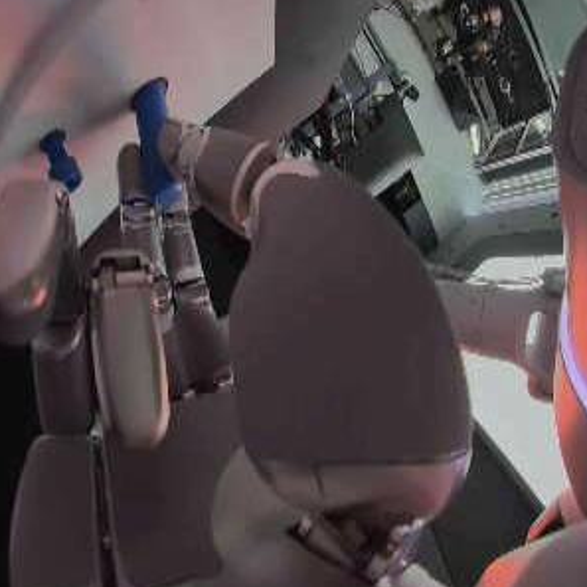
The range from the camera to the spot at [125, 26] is 62mm.
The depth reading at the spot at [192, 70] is 119mm.
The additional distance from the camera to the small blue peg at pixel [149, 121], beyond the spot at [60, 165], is 26mm.
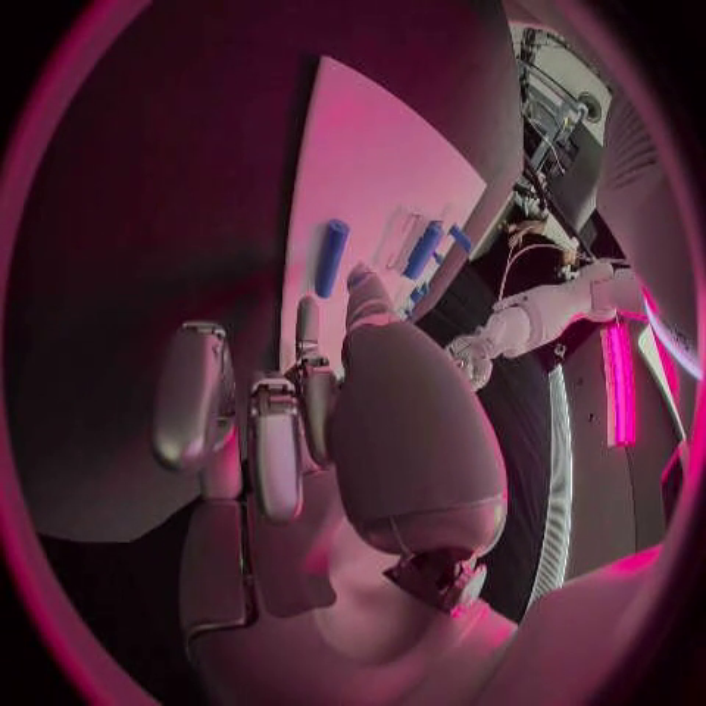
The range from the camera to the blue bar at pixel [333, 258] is 132mm.
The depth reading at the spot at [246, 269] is 112mm.
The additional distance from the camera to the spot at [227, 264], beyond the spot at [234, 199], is 21mm.
